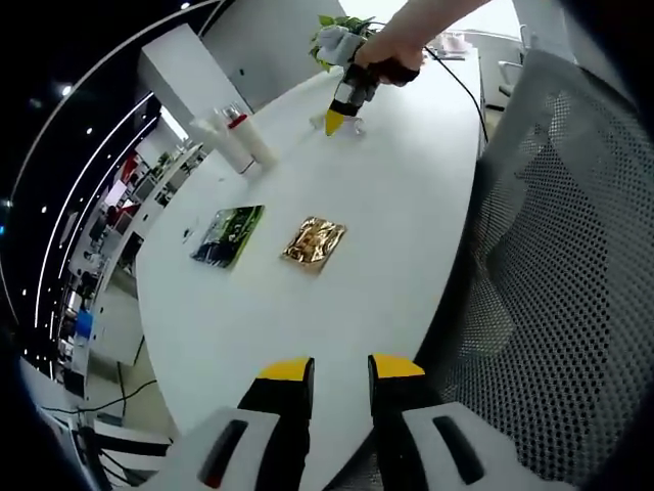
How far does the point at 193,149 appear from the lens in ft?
6.233

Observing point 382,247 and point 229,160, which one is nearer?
point 382,247

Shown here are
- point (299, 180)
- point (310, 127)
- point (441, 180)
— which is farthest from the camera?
point (310, 127)

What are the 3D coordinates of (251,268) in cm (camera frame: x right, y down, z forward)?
(-10.9, 1.3, 26.2)

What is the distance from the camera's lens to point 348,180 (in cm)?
27.5

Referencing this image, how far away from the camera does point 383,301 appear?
0.175 m

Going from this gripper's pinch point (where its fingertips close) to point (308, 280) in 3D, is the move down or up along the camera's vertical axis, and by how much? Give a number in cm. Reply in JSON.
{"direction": "up", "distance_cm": 2.8}

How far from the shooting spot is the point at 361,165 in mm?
284

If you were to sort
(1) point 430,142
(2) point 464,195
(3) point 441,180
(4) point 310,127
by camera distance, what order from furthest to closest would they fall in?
(4) point 310,127, (1) point 430,142, (3) point 441,180, (2) point 464,195

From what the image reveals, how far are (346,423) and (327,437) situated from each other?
0.022 m

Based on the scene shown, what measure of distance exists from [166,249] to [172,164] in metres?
4.547

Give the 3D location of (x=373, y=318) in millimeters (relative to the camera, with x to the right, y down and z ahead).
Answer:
(30, 49, 171)

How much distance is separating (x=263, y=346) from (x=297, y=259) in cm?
10.1

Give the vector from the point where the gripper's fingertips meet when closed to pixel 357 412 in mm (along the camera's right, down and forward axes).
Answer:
(18, 67, 10)

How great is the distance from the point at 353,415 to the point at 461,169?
10.96 inches

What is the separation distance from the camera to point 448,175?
0.217 meters

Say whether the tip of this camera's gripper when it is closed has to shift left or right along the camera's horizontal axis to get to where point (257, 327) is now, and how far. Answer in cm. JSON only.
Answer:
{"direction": "left", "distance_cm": 8.3}

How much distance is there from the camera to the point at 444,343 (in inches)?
5.84

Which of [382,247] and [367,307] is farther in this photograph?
[382,247]

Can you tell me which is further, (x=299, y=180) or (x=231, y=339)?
(x=299, y=180)

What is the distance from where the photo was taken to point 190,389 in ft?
0.660

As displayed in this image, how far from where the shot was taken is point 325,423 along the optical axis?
136mm

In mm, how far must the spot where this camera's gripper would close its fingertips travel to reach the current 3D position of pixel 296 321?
81

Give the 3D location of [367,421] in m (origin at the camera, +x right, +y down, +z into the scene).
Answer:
(0.022, 0.123, 0.127)

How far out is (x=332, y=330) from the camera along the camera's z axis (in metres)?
0.179

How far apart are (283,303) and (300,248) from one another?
6.6 cm

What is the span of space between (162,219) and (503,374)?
105.9 cm
